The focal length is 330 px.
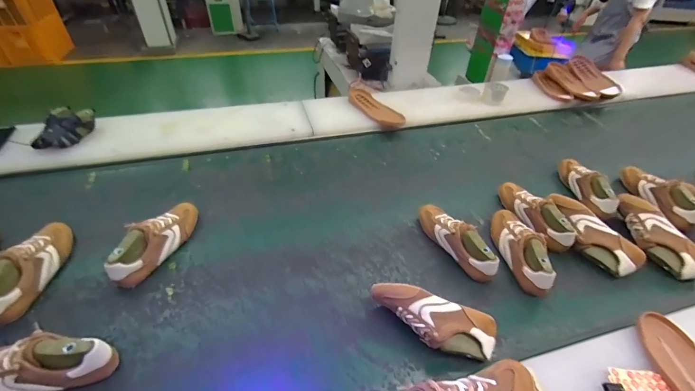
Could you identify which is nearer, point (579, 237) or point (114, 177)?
point (579, 237)

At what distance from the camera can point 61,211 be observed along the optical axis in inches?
35.01

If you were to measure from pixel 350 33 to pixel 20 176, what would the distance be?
1.341 metres

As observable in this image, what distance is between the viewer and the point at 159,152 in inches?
43.14

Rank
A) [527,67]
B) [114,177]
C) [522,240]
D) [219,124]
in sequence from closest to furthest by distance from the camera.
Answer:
[522,240] < [114,177] < [219,124] < [527,67]

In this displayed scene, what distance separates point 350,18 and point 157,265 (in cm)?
159.7

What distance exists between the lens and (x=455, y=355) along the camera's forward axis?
2.081 feet

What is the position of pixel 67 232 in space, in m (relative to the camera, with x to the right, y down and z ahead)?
(-0.677, 0.089, 0.797)

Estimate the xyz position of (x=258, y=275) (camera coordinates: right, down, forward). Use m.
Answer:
(-0.203, 0.183, 0.748)

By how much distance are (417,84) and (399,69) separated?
0.396 ft

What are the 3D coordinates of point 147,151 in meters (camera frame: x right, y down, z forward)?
(-0.660, -0.146, 1.088)

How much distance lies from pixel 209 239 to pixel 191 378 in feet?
1.062

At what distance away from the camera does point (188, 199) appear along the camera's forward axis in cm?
92.4

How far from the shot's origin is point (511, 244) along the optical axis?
2.622 ft

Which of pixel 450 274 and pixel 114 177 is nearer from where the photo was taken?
pixel 450 274

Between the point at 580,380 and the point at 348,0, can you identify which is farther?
the point at 348,0

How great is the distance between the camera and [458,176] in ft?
3.659

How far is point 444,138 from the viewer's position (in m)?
1.223

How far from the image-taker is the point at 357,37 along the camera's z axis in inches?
59.28

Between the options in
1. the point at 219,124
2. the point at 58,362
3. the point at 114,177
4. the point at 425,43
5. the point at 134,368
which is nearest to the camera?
the point at 58,362

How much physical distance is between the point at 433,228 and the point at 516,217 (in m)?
0.254

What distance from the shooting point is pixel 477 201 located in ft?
3.283

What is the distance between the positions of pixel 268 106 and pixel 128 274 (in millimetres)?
755
